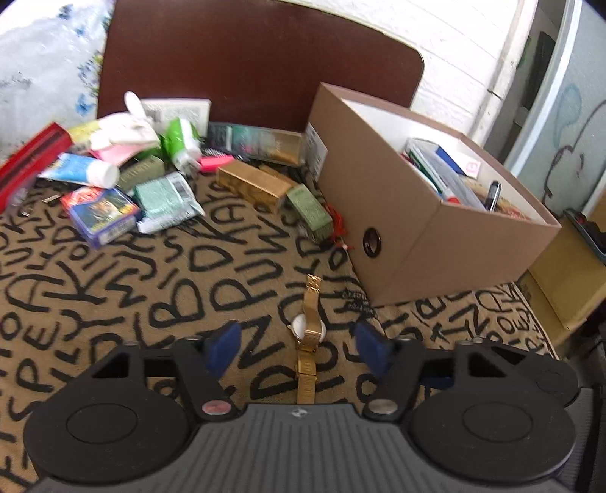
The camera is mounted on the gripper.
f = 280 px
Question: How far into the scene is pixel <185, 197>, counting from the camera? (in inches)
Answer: 9.7 inches from the camera.

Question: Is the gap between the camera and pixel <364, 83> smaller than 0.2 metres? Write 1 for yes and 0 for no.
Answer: 0

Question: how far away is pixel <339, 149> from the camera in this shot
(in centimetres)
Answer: About 27.7 centimetres from the camera.

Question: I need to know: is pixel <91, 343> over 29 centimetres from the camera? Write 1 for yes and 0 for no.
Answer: 0

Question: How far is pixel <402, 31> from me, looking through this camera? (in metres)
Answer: The camera is 0.336 metres from pixel <402, 31>.

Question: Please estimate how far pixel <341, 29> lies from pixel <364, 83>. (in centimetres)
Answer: Best guess: 9.6 centimetres.

